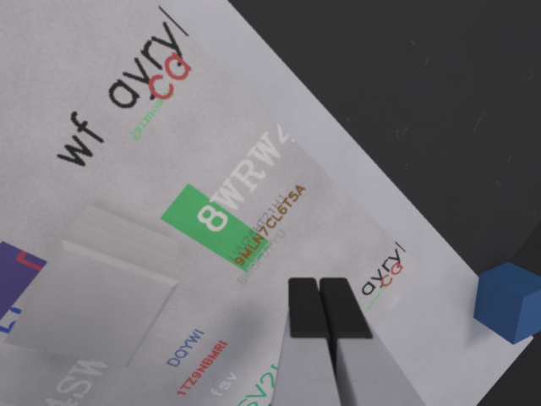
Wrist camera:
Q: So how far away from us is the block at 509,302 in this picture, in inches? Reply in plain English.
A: The estimated depth of the block at 509,302 from the camera is 7.8 inches.
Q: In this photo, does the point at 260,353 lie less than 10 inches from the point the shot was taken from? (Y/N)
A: Y
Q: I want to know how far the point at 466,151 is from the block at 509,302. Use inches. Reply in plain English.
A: The direct distance between the point at 466,151 and the block at 509,302 works out to 4.4 inches.
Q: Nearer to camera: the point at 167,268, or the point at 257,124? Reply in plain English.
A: Of the point at 167,268 and the point at 257,124, the camera is closer to the point at 167,268.
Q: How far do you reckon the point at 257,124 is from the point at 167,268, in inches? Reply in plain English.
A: As the crow flies, the point at 257,124 to the point at 167,268 is 2.3 inches.
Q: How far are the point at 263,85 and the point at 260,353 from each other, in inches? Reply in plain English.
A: The segment joining the point at 263,85 and the point at 260,353 has a length of 4.8 inches.
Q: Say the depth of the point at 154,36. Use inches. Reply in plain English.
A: The camera is separated from the point at 154,36 by 3.4 inches.
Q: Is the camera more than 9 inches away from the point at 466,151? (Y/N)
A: N
